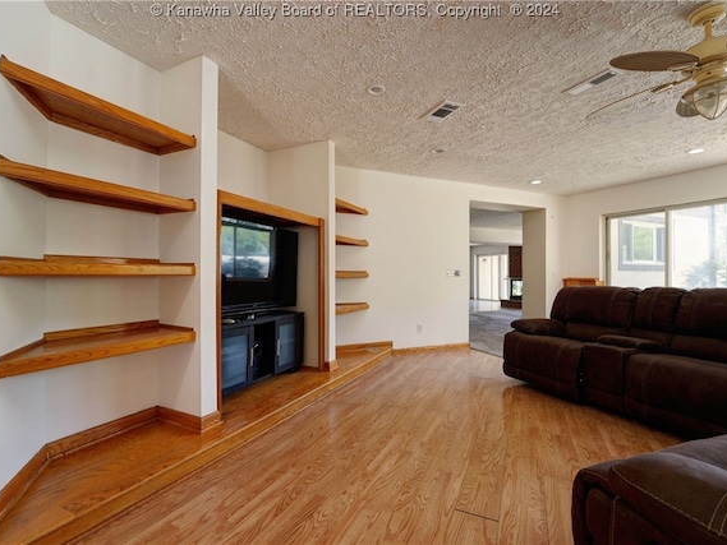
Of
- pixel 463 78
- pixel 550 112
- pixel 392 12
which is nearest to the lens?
pixel 392 12

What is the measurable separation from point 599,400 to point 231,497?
2.76 meters

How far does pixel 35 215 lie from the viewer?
173 centimetres

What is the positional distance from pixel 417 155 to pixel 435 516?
353 cm

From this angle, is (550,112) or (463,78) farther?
(550,112)

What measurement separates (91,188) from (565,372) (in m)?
3.55

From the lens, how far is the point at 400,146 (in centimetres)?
378

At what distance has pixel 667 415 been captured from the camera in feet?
7.84

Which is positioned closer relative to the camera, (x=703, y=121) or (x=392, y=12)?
(x=392, y=12)

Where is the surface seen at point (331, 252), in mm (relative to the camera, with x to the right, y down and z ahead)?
(-339, -214, 3629)

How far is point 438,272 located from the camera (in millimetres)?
5217

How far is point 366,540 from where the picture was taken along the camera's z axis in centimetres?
143

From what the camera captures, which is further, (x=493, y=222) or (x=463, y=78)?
(x=493, y=222)

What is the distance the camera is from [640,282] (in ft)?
18.8

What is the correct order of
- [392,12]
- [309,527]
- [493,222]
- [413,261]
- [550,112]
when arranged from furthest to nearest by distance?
[493,222] > [413,261] > [550,112] > [392,12] > [309,527]

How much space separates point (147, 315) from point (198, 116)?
4.40ft

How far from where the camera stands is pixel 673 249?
520 cm

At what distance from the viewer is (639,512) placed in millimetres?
922

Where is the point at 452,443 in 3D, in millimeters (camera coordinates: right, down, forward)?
(583, 1121, 2291)

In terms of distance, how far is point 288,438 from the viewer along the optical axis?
2.33 meters

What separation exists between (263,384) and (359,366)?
108 centimetres

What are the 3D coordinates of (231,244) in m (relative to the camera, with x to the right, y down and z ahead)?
(-1.04, -0.22, 2.72)

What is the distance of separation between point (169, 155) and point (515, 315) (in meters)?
9.23
